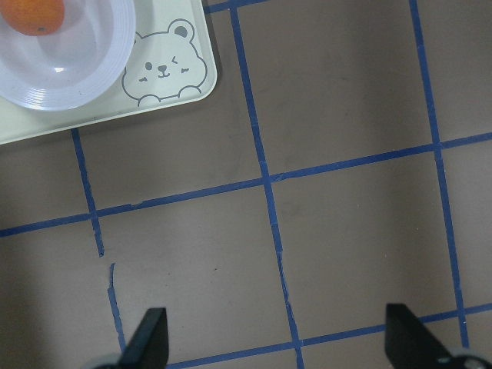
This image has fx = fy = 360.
Prompt: Lateral shift needed to align the end effector with the tray located at (115, 104)? Reply in plain English.
Response: Measured sideways from the fingers, the position of the tray located at (115, 104) is 0.190 meters to the left.

Prompt: Lateral shift needed to align the end effector with the round plate located at (95, 58)? Reply in plain English.
Response: Measured sideways from the fingers, the position of the round plate located at (95, 58) is 0.215 meters to the left.

Prompt: Measure how far the round plate located at (95, 58) sits above or below the gripper's centerline in the wrist view. Reply in plain English.
Response: The TCP, moving up or down in the tool frame to center on the round plate located at (95, 58), needs to go 0.190 meters up.

Prompt: Give me the range from the camera to the tray located at (115, 104). Reply in plain English.
Response: The tray located at (115, 104) sits 0.480 meters from the camera.

